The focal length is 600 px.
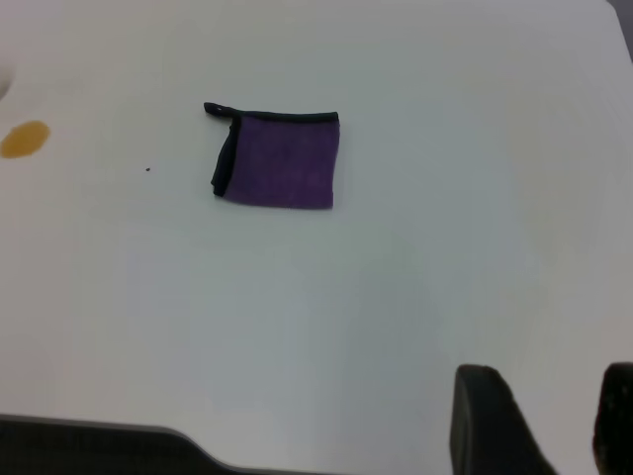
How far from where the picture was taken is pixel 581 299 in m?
0.518

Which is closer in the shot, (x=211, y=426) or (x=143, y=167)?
(x=211, y=426)

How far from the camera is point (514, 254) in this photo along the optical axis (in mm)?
539

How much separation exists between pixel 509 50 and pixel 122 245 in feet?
1.529

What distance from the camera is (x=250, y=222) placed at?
1.810 feet

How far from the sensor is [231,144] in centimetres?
58.6

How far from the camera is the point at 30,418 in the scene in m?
0.458

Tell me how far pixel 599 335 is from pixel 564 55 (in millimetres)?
335

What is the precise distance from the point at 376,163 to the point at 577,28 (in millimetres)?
315

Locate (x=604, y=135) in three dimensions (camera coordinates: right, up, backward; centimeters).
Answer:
(29.7, 10.9, -61.4)

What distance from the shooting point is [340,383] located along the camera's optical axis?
1.561 feet

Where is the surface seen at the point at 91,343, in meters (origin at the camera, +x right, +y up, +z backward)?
(-0.177, -0.082, -0.489)

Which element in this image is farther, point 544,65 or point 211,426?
point 544,65

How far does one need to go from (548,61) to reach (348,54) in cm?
22.0

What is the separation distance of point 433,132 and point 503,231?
12.9 centimetres

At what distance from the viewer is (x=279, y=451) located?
0.449 m

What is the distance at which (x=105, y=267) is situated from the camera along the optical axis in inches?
20.64

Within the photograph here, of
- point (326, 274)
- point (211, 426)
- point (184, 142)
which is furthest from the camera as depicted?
point (184, 142)

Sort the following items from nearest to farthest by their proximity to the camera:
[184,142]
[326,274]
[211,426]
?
[211,426], [326,274], [184,142]

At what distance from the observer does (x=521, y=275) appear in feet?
1.733

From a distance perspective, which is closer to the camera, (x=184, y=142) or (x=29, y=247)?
(x=29, y=247)

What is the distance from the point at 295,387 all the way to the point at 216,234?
0.159 meters

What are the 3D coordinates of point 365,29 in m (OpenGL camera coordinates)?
(0.062, 0.243, -0.688)
